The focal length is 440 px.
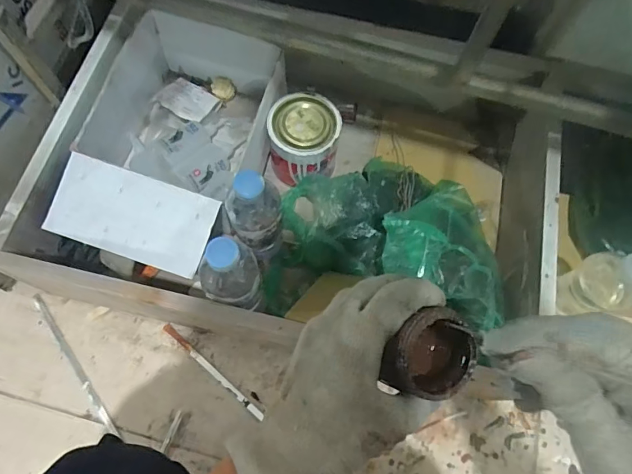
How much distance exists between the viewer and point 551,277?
491 millimetres

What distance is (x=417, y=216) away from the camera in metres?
0.527

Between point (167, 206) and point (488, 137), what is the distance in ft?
1.638

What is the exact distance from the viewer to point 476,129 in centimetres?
70.3

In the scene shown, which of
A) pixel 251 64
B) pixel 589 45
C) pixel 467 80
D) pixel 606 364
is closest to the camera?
pixel 606 364

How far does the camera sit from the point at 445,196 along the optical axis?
54.7 cm

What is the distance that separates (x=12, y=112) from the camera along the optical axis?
0.518m

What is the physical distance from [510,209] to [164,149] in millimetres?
494

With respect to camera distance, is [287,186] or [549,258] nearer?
[549,258]

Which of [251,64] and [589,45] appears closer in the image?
[589,45]

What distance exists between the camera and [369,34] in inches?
23.23

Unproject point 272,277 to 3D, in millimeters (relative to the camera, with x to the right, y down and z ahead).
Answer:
(-60, 55, 604)

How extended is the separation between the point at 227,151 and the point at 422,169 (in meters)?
0.289

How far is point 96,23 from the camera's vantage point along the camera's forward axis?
592 millimetres

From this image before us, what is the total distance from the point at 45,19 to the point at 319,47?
0.309m

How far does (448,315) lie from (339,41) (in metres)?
0.370

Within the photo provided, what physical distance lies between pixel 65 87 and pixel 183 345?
0.363 meters

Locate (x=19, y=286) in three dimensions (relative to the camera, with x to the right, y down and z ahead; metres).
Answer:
(-0.409, 0.068, 0.607)

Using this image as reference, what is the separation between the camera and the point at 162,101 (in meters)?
0.645

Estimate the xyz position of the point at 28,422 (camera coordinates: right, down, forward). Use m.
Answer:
(-0.359, 0.231, 0.548)

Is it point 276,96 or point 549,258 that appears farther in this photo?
point 276,96

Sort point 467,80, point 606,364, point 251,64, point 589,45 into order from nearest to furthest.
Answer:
point 606,364
point 467,80
point 589,45
point 251,64

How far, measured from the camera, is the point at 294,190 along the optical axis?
64.4 cm
